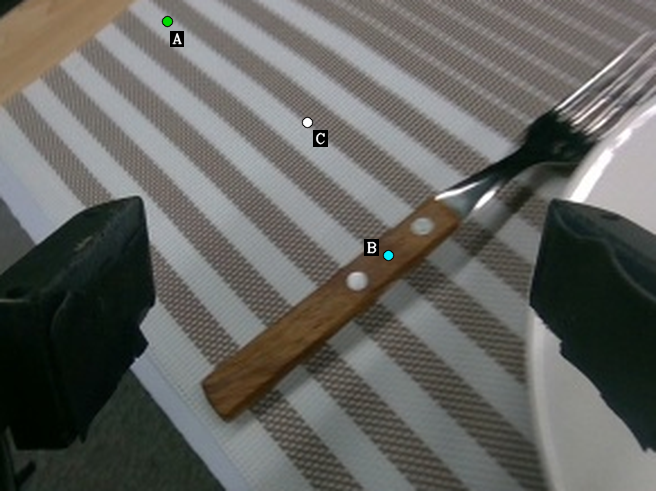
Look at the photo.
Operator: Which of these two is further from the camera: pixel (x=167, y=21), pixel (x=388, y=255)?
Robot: Pixel (x=167, y=21).
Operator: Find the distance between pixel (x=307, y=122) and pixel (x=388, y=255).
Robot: About 8.1 cm.
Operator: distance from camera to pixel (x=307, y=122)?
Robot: About 20.6 cm.
